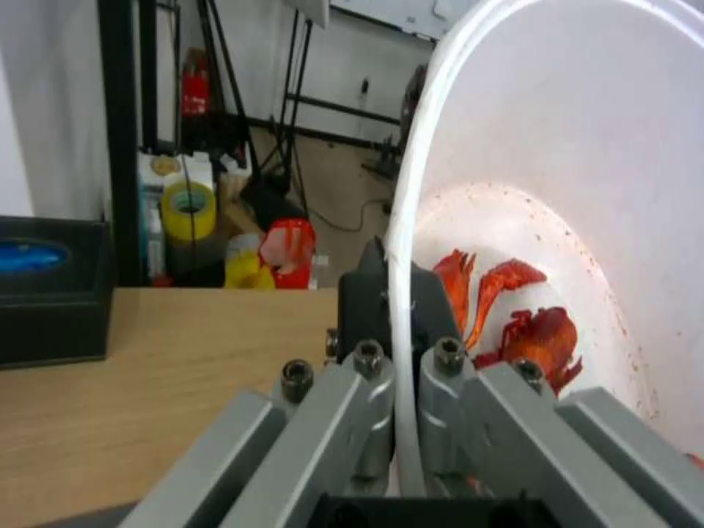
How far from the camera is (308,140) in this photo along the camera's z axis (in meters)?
3.06

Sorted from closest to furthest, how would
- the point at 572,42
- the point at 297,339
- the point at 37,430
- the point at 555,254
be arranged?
the point at 572,42
the point at 555,254
the point at 37,430
the point at 297,339

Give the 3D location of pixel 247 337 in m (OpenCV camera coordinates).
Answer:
(-0.176, 0.092, 0.602)

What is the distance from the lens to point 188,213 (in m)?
0.87

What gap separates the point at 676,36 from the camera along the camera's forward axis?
0.571 feet

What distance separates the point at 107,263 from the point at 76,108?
294 mm

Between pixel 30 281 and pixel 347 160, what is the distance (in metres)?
2.73

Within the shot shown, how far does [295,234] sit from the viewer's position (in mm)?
1689

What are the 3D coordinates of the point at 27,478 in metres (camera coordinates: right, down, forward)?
(-0.361, 0.179, 0.393)

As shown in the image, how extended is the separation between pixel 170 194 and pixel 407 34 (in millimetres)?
2560

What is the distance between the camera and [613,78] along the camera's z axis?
18.9 cm

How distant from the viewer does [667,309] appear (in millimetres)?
208

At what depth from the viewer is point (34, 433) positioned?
16.54 inches

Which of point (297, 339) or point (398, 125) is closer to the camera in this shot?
point (297, 339)

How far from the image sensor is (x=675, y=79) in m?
0.18

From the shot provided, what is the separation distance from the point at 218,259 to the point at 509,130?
831mm

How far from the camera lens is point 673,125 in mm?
190

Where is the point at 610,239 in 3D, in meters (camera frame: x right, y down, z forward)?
(0.164, -0.012, 0.225)

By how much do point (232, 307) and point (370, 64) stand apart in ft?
8.77

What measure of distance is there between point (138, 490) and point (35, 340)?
0.627ft

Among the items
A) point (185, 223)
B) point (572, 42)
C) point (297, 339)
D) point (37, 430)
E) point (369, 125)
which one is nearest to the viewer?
point (572, 42)

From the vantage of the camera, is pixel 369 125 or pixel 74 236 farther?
pixel 369 125

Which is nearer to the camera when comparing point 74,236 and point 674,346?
point 674,346
